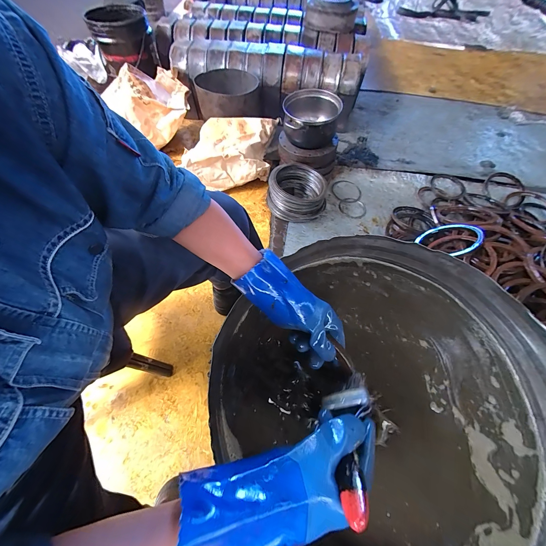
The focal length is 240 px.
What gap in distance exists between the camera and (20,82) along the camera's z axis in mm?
164

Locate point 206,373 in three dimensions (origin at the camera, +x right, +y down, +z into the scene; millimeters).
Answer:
(-199, 300, 721)

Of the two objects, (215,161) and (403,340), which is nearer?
(403,340)

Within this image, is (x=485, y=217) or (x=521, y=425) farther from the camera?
(x=485, y=217)

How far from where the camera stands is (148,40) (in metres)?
1.395

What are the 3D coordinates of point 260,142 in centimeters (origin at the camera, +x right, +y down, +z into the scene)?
(-5.6, -57.0, 104.7)

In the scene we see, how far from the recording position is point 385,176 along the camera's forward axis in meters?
1.139

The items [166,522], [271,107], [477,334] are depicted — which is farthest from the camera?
[271,107]

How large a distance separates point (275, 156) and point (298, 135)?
279mm

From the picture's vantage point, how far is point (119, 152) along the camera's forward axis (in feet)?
0.789

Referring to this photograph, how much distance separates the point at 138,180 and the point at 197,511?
31.6cm

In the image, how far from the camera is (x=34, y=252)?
0.699 feet

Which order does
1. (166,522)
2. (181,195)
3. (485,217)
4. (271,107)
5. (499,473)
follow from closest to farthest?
1. (166,522)
2. (181,195)
3. (499,473)
4. (485,217)
5. (271,107)

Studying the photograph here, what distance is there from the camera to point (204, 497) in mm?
209

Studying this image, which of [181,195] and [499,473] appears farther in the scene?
[499,473]

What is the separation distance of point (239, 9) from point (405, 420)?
8.124ft

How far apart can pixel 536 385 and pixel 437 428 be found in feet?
0.681

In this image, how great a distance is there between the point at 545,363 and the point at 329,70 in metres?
1.461

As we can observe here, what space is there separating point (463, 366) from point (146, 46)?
2.050 m

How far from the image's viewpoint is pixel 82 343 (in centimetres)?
24.0

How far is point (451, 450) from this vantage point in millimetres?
404

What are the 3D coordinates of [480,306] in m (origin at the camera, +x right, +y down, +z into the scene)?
(0.432, 0.069, 0.501)

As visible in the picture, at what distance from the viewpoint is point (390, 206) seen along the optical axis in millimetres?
1089
